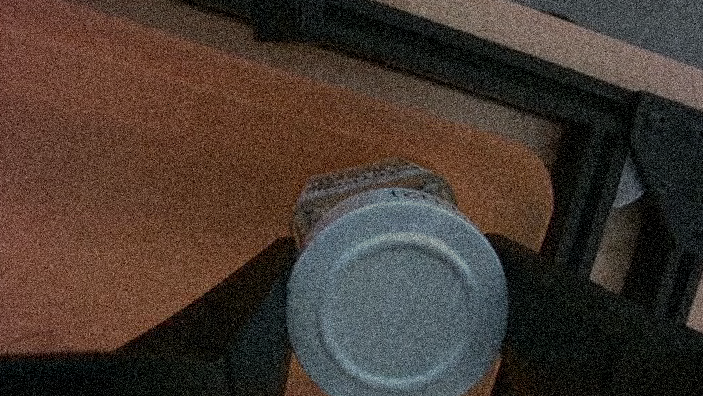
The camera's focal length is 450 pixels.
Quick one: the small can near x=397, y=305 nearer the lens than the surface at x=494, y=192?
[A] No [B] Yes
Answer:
B
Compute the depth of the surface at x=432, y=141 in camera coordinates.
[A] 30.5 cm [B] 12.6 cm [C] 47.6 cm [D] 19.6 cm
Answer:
D
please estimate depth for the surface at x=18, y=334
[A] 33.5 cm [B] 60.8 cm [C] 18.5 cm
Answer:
C
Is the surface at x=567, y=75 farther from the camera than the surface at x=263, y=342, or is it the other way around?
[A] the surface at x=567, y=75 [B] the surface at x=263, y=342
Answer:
A
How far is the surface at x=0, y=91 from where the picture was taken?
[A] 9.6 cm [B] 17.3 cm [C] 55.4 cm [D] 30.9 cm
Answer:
B
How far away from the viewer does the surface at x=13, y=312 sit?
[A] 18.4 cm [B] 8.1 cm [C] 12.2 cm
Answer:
A
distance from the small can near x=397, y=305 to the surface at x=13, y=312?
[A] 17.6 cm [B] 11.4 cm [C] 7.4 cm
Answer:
A
